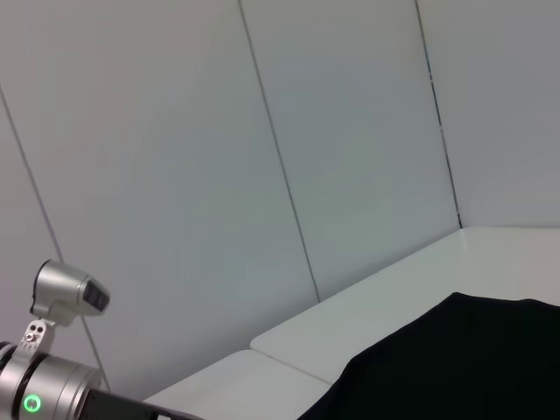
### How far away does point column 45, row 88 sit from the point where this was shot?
74.8 centimetres.

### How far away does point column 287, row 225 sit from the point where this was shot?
94.5 centimetres.

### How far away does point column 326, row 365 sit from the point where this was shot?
72.2 centimetres.

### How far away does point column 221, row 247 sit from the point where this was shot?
89.1 centimetres.

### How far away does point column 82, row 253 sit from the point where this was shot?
79.1 centimetres.

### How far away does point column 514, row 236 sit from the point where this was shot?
99.4 centimetres.

